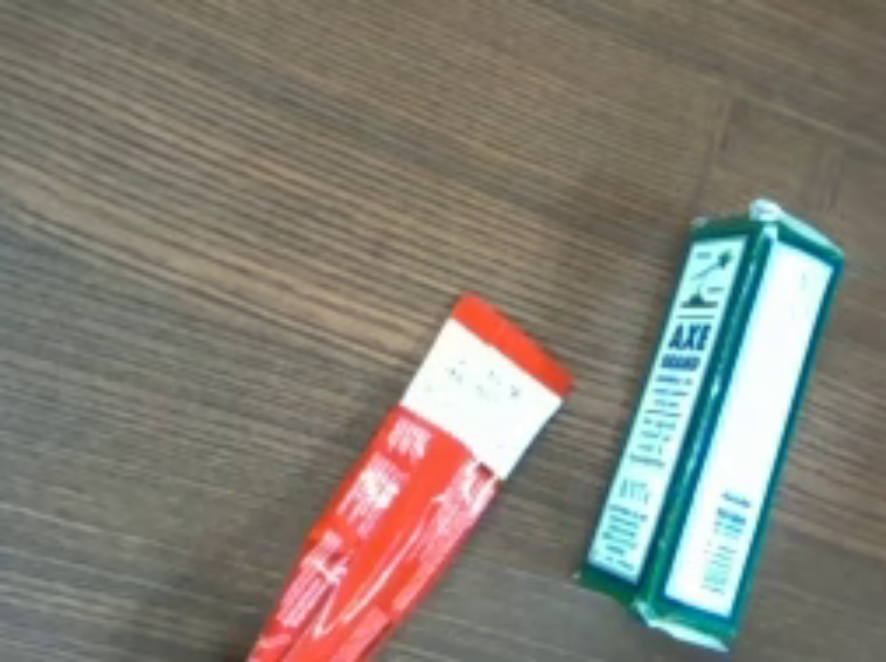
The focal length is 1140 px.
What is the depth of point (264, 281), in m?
0.27
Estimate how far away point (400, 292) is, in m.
0.27
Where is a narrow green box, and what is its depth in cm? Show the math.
Pixel: (681, 534)
Edges: (650, 626), (786, 214)
Size in the image = √((786 − 650)² + (626 − 214)²) = 434 px
True size ≈ 9.9 cm
Distance from the camera = focal length × true size / size in the image = 1140 × 9.9 / 434 = 26.0 cm
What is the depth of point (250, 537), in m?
0.26
